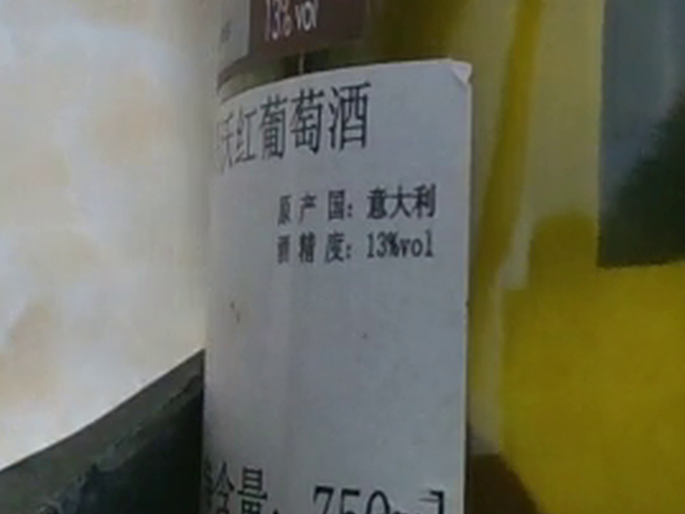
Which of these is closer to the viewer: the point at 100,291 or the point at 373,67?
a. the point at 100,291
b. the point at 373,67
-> b
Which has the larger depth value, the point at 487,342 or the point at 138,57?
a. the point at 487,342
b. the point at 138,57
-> b
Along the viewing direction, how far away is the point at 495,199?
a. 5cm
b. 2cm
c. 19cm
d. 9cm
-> d
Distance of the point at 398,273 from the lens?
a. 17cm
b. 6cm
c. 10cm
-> c
